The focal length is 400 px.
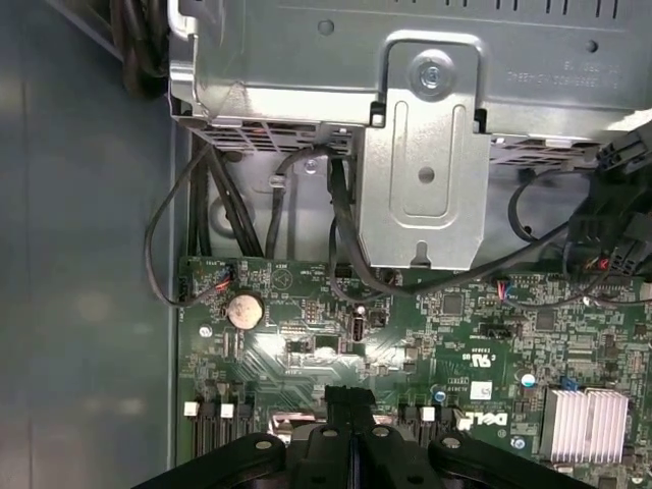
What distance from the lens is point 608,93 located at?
15.4cm

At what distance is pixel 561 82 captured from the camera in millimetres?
153

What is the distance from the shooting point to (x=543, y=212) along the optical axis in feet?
0.83

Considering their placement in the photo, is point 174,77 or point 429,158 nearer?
point 174,77

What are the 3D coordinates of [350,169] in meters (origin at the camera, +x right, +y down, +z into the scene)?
(0.011, -0.034, 0.172)

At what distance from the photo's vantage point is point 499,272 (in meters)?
0.24

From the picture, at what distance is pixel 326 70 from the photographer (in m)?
0.15

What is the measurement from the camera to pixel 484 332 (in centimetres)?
24.5

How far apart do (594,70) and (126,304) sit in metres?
0.21

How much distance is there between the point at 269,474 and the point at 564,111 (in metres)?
0.16

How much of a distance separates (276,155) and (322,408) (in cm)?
15.8

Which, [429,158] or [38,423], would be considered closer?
[38,423]

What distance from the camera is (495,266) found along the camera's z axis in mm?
230

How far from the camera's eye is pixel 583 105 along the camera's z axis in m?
0.15

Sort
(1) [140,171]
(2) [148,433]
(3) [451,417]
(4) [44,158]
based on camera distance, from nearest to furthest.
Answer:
1. (4) [44,158]
2. (1) [140,171]
3. (2) [148,433]
4. (3) [451,417]

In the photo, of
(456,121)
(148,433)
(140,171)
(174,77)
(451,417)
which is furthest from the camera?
(451,417)

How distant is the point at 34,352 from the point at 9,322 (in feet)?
0.05

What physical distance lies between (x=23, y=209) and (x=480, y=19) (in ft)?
0.54

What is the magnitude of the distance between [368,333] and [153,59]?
179mm

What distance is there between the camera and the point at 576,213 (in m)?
0.19

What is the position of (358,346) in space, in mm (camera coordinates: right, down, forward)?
(20, 59, 245)

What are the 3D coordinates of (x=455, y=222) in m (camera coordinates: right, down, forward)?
(0.050, -0.010, 0.156)

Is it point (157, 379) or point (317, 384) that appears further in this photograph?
point (317, 384)
